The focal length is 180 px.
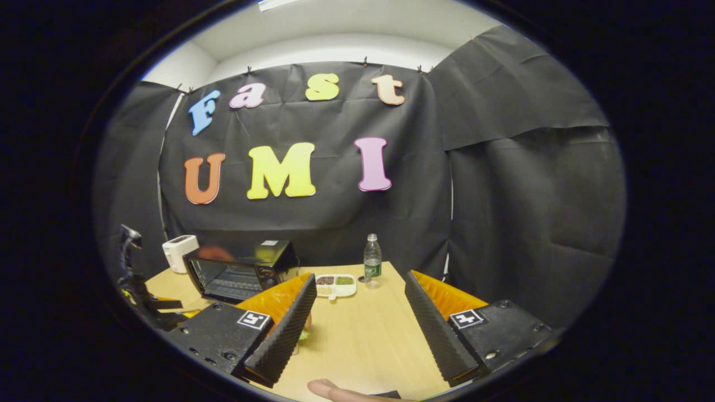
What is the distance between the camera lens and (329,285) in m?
0.565

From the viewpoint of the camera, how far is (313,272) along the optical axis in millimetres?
689

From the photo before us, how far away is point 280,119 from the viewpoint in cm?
79.8

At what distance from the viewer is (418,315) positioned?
0.100 m

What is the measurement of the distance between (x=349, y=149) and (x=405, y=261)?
792 mm

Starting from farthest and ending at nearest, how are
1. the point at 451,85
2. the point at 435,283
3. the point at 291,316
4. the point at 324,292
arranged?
1. the point at 451,85
2. the point at 324,292
3. the point at 435,283
4. the point at 291,316

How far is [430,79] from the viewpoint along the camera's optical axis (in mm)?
865

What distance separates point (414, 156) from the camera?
95.5 cm

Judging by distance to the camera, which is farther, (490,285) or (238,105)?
(238,105)

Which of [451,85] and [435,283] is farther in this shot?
[451,85]

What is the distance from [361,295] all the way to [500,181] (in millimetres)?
735

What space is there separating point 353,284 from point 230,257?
417mm

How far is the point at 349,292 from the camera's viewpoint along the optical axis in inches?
20.61

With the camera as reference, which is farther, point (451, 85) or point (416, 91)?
point (416, 91)

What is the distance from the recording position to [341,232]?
900 mm

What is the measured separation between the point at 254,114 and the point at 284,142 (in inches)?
11.37

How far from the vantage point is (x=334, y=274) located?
65.2 centimetres

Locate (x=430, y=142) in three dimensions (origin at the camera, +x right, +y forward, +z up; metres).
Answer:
(0.418, 0.924, 0.412)

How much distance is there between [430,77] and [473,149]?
716 millimetres

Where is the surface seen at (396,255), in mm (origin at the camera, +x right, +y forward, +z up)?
(223, 983, -335)

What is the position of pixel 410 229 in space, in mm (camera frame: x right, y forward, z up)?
(294, 977, -155)

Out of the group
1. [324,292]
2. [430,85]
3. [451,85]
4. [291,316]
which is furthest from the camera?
[430,85]

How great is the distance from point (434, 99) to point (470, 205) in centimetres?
78.6
